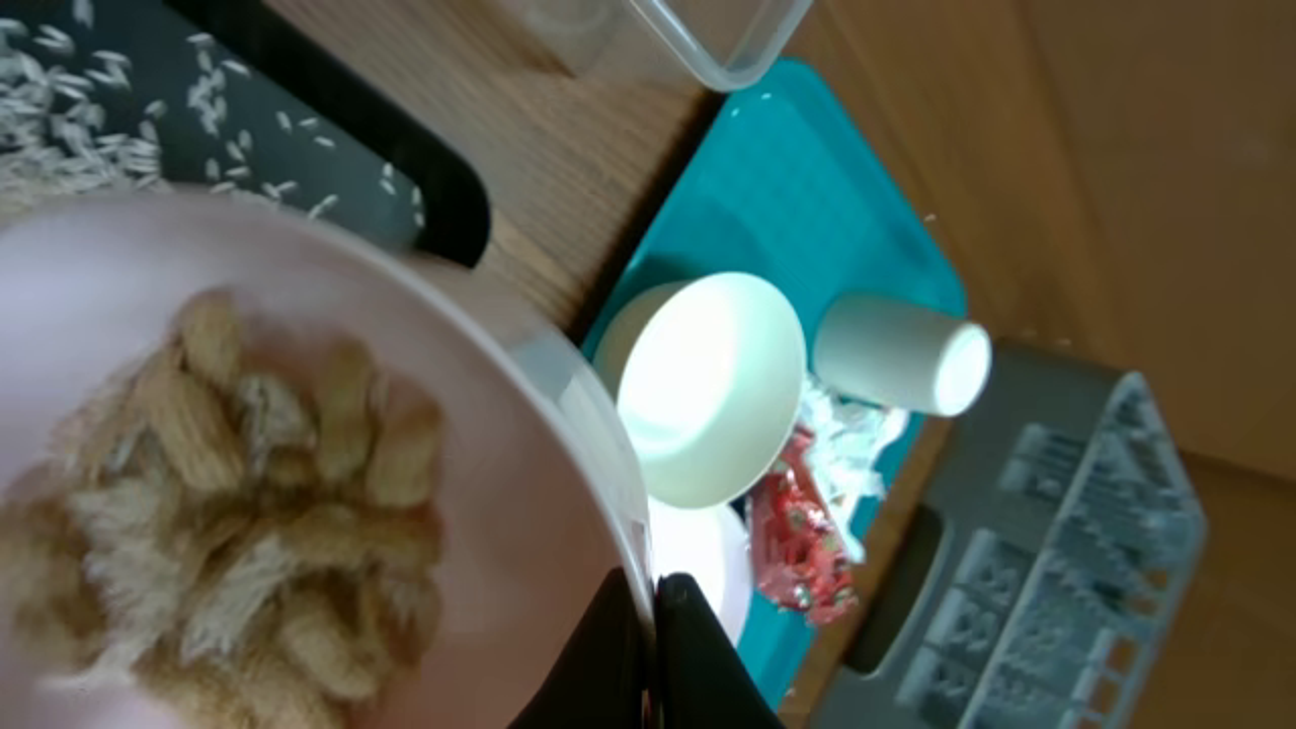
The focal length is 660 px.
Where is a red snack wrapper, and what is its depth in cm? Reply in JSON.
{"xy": [798, 555], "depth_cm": 38.0}
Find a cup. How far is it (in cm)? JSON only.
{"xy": [902, 355], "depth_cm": 38.5}
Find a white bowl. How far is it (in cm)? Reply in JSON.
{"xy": [699, 357], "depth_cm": 35.9}
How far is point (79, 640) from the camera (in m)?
0.104
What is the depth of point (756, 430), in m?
0.363
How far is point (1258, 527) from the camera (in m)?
0.894
